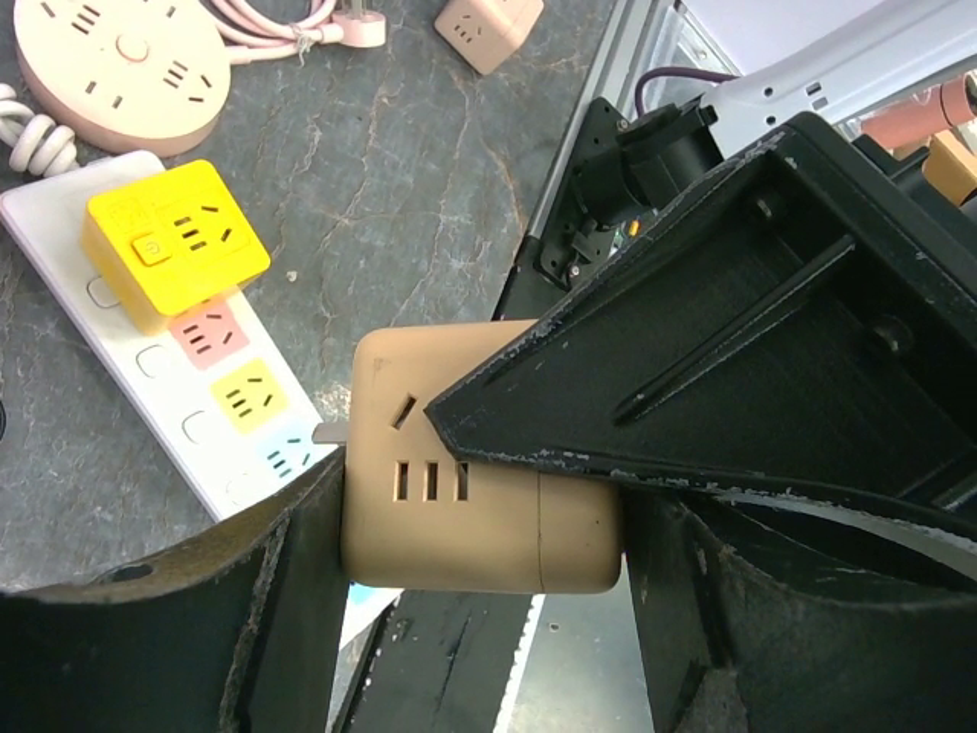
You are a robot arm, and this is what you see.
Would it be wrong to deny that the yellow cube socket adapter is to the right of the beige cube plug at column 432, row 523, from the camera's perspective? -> No.
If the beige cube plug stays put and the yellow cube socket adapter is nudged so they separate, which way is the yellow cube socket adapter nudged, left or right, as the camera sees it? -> Left.
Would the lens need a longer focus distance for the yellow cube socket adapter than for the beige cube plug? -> Yes.
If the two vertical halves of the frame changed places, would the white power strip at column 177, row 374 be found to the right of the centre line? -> Yes.
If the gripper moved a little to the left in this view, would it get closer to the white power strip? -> Yes.
